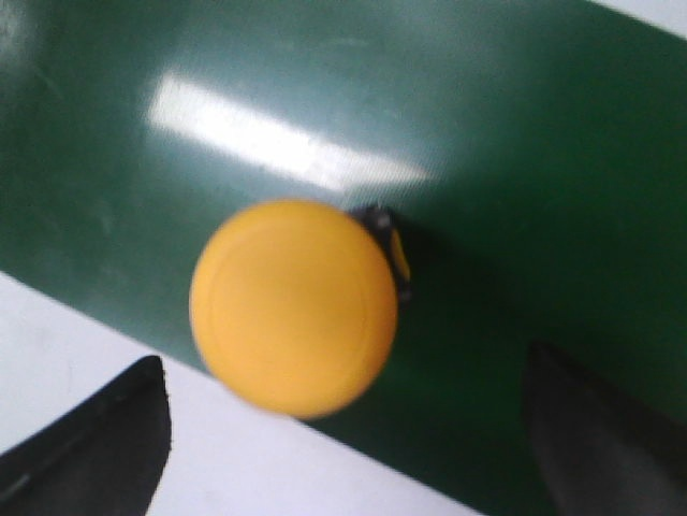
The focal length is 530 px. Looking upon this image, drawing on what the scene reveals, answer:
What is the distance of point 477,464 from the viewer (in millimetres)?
167

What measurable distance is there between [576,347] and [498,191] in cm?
5.3

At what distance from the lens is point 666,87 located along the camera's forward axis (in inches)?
6.04

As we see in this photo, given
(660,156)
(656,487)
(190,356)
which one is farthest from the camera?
(190,356)

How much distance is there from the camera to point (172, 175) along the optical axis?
0.569 ft

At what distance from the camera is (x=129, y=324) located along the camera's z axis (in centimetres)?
17.8

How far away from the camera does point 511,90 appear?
15.9 centimetres

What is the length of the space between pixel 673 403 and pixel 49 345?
0.262 metres

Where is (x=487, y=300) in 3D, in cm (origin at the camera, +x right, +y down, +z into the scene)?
(4.6, 1.7, 16.4)

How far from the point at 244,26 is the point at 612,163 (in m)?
0.119

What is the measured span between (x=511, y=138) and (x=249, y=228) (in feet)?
0.311

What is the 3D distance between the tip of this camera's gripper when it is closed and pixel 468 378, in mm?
63

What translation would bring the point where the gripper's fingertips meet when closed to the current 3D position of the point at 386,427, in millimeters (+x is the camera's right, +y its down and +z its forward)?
(12, 26, 54)

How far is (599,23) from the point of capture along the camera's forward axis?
154 mm

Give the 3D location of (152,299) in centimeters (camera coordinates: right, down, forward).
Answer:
(-6.2, 1.8, 17.7)

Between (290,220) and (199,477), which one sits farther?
(199,477)

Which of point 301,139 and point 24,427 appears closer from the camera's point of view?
point 301,139

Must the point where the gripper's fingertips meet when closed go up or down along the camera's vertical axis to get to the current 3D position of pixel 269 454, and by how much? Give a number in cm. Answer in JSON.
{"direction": "down", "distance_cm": 6.6}

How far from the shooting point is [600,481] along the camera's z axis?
0.086 meters

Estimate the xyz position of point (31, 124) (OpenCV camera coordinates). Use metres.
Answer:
(-0.103, -0.040, 0.178)

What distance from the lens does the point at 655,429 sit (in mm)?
78

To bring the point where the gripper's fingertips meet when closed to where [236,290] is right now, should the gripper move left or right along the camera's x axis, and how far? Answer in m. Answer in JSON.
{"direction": "left", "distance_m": 0.023}

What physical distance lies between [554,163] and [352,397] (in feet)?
0.326

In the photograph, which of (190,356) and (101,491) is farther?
(190,356)

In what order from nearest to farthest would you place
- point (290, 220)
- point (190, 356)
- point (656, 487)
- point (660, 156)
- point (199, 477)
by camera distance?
point (656, 487)
point (290, 220)
point (660, 156)
point (190, 356)
point (199, 477)

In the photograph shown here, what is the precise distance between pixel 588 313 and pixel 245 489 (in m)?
0.179

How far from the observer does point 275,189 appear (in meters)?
0.170
